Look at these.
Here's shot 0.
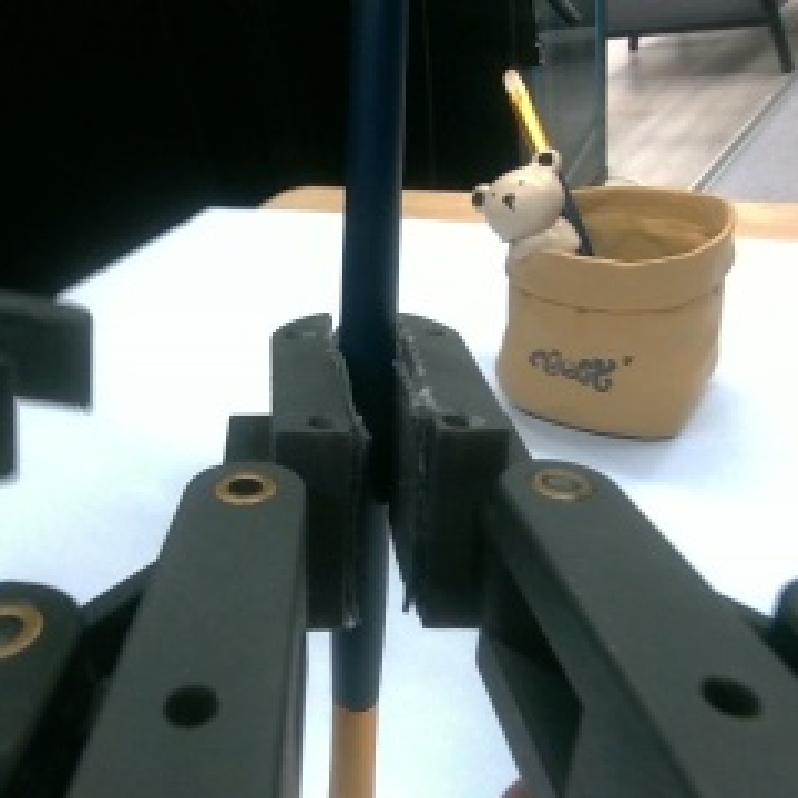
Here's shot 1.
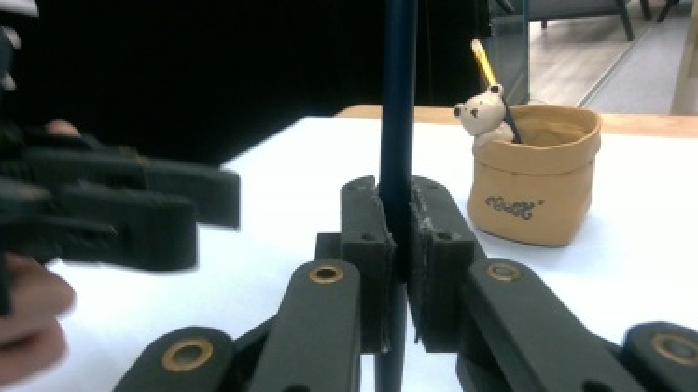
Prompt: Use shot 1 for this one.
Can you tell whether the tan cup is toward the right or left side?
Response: right

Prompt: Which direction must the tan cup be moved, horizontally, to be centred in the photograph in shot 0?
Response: left

